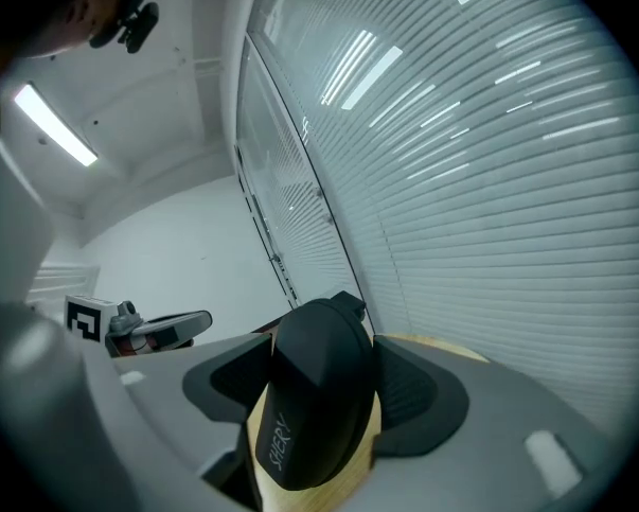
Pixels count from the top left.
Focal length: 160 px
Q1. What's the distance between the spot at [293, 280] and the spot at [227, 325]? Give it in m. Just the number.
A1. 1.56

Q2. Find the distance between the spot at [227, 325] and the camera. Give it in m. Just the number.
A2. 2.13

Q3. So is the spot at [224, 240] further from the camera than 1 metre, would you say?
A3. yes

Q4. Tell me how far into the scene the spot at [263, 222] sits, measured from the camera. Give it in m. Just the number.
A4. 1.51

